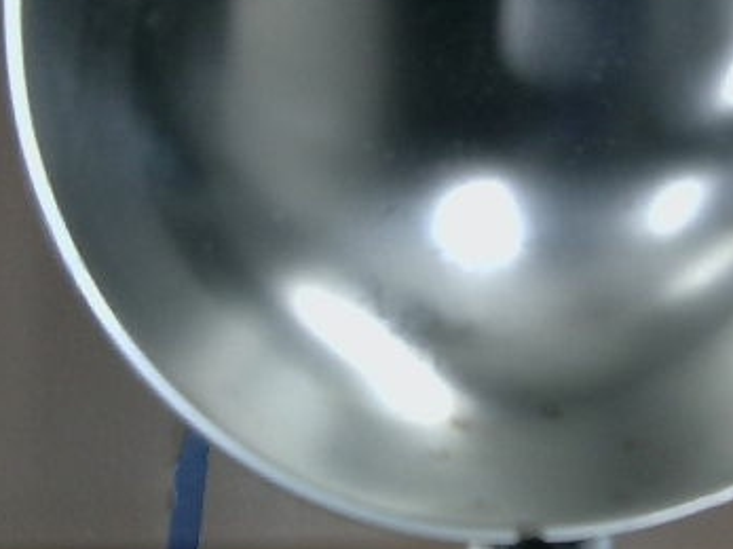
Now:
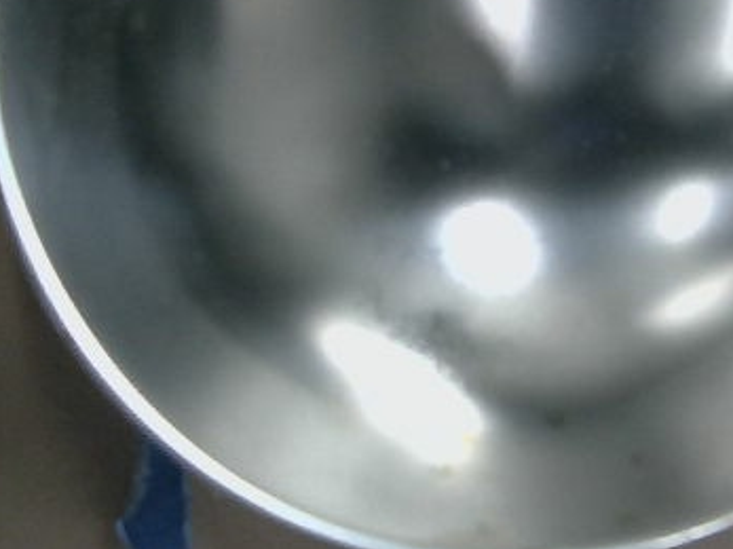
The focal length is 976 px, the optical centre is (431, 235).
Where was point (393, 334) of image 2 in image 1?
moved
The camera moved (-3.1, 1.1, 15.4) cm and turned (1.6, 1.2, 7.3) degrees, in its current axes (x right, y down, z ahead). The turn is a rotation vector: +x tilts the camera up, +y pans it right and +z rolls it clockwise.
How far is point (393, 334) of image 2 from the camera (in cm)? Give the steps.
Match in image 1: it moved, so can't triangulate
Depth by eye ~ 11.0 cm
